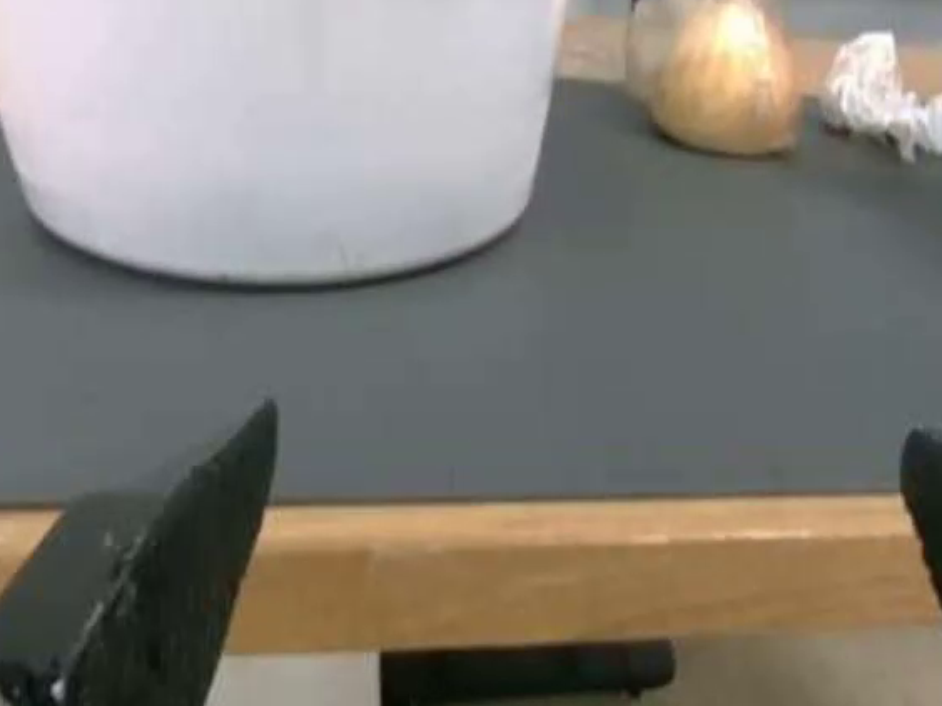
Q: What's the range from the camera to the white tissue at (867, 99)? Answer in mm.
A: 462 mm.
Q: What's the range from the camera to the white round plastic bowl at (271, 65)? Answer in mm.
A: 222 mm.
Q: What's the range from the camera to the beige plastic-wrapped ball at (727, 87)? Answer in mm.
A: 409 mm.
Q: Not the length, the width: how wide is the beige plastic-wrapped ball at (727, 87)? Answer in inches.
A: 2.8 in.
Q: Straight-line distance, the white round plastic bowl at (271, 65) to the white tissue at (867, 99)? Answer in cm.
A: 36.4 cm.
